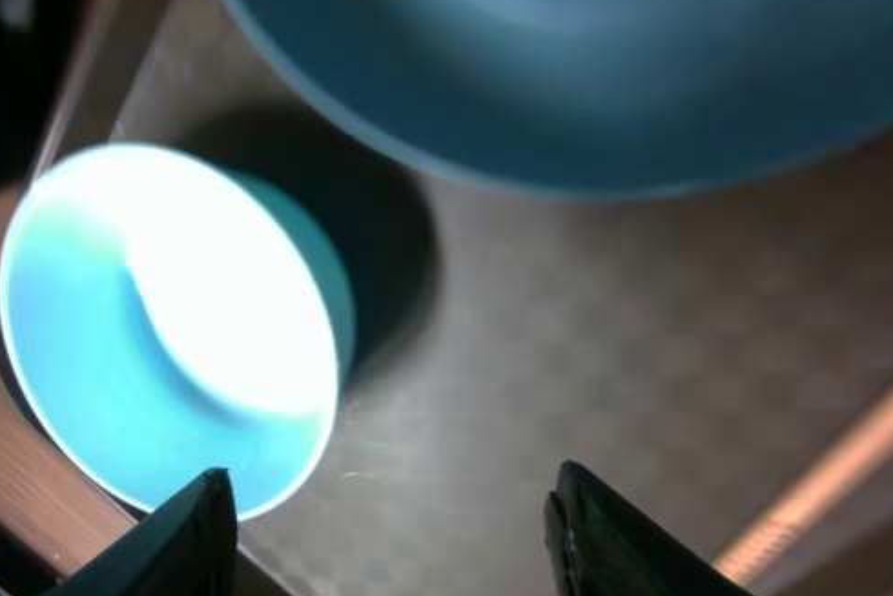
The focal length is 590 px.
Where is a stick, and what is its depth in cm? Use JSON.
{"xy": [864, 449], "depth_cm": 16.8}
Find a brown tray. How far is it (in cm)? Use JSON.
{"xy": [389, 551], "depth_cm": 22.9}
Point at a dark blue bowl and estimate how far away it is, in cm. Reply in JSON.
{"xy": [569, 86], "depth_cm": 15.7}
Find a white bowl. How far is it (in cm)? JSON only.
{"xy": [170, 321], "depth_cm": 22.8}
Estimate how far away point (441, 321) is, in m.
0.197
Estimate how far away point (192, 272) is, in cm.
21.9
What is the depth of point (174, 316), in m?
0.226
